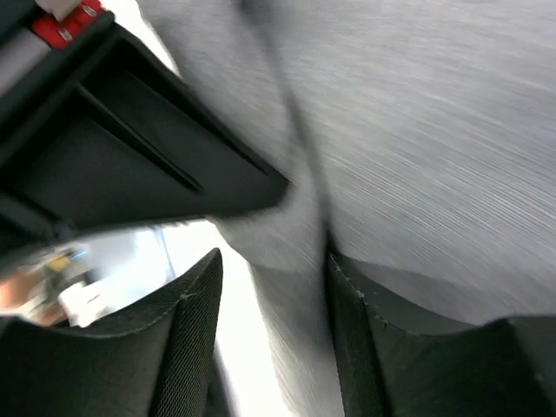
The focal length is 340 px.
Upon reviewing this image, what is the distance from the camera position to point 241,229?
0.473ft

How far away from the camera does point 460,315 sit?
0.112 m

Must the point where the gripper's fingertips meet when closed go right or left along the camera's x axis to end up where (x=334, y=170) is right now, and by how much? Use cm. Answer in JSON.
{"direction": "right", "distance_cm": 2.4}

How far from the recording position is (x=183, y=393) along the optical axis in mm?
88

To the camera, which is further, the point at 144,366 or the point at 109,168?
the point at 109,168

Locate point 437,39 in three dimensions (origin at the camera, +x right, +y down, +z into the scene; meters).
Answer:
(0.043, -0.046, 0.090)

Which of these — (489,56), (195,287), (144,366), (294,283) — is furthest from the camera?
(294,283)

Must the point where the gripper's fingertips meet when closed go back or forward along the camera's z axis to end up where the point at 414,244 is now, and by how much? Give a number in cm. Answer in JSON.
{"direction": "back", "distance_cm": 3.2}

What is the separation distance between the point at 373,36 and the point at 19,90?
101 mm

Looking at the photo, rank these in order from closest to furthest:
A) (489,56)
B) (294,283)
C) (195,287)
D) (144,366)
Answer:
(144,366)
(489,56)
(195,287)
(294,283)

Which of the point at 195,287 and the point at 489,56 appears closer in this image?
the point at 489,56

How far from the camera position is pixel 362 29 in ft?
0.343

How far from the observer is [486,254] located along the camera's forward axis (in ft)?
0.328

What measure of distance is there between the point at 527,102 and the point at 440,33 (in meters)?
0.028

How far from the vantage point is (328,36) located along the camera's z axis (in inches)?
4.49

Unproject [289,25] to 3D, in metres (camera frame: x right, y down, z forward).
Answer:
(0.005, -0.068, 0.124)

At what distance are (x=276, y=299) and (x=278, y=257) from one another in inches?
0.84

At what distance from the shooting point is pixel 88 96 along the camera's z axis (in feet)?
0.333

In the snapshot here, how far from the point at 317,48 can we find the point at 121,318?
10.5cm

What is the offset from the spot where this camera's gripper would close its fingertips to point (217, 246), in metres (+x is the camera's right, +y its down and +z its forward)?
(-0.038, 0.004, 0.083)

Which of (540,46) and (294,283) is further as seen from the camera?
(294,283)

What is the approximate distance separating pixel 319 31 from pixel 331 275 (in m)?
0.089

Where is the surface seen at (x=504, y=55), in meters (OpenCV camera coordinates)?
(0.055, -0.037, 0.081)

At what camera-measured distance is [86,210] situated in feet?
0.342

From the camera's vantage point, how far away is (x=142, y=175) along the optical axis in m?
0.114

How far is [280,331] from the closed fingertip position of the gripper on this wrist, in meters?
0.036
